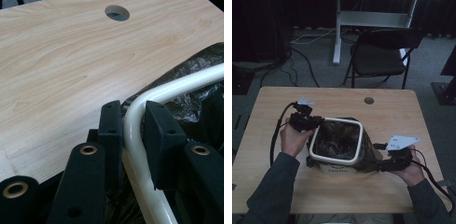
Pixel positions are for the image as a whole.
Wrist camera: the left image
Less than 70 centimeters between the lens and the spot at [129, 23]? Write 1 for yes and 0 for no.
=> 1
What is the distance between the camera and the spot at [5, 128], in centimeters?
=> 25 centimeters
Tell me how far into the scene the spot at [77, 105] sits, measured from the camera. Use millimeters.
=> 279 millimeters
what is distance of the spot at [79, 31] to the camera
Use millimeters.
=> 353 millimeters
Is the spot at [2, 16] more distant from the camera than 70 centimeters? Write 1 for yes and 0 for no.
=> 0
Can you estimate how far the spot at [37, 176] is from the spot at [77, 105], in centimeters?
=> 10 centimeters
